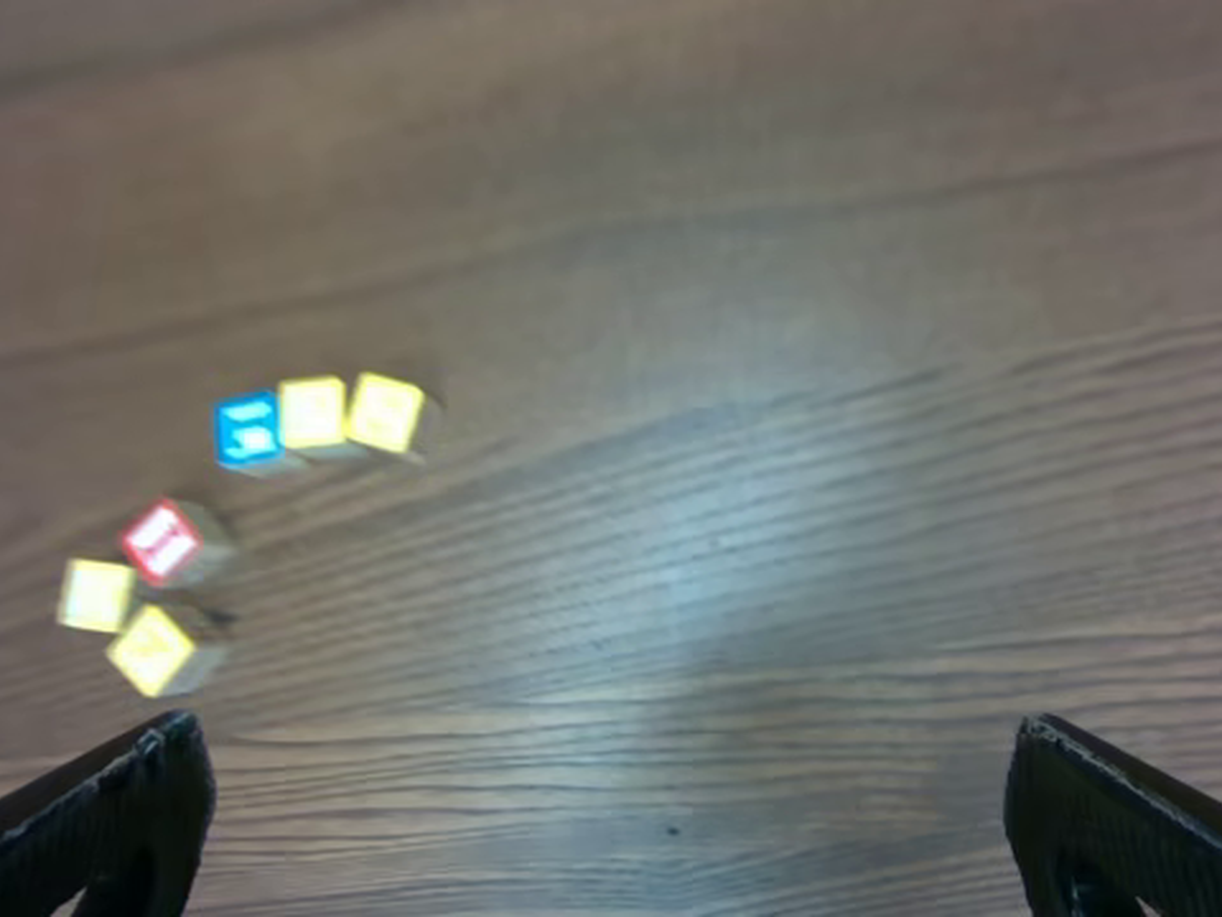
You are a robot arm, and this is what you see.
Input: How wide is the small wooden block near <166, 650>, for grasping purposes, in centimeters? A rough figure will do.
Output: The breadth of the small wooden block near <166, 650> is about 4 centimeters.
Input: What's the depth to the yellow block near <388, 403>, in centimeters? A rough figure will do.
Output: The depth of the yellow block near <388, 403> is 37 centimeters.
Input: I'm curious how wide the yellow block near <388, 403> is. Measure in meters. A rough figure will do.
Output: To fit around the yellow block near <388, 403>, the fingers should spread 0.03 meters.
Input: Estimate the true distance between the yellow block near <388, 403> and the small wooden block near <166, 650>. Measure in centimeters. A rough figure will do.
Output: Between the yellow block near <388, 403> and the small wooden block near <166, 650>, the distance is 15 centimeters.
